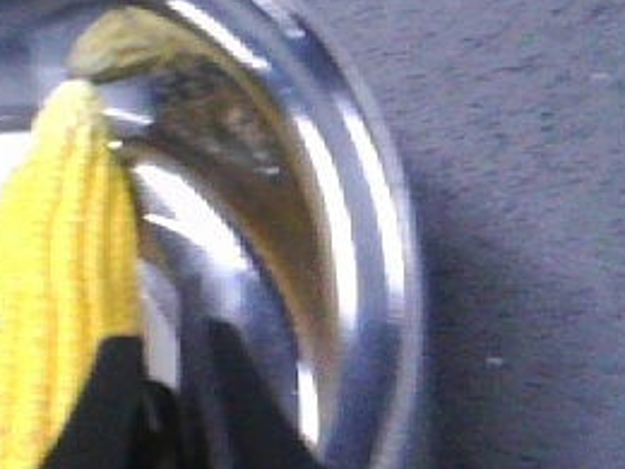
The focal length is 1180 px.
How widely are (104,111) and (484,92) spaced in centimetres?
15.1

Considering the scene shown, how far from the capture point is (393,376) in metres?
0.229

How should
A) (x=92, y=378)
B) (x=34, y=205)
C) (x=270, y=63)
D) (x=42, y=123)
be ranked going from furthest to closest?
1. (x=42, y=123)
2. (x=34, y=205)
3. (x=270, y=63)
4. (x=92, y=378)

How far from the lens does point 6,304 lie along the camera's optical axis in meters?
0.290

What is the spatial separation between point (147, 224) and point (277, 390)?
65 mm

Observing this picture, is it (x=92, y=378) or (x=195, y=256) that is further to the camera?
(x=195, y=256)

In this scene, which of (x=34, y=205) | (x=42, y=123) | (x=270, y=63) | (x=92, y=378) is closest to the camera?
(x=92, y=378)

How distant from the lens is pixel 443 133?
1.366 ft

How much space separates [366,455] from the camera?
0.737 ft

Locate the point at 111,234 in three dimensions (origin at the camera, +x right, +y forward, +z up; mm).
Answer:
(-52, 307, 0)

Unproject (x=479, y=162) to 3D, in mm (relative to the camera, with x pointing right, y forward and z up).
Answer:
(56, 411, 25)

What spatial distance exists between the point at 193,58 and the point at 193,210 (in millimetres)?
50

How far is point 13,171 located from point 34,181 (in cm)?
1.2

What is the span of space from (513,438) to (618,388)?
0.115ft

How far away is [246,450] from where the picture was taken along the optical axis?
0.299 ft

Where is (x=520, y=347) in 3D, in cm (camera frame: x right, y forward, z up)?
(6.2, 38.1, -3.3)

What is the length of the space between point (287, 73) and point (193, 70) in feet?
0.119

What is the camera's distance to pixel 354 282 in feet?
0.803

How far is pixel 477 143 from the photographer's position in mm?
414

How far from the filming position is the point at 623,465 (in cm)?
36.4

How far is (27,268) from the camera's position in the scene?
295mm

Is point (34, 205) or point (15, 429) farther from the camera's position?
point (34, 205)
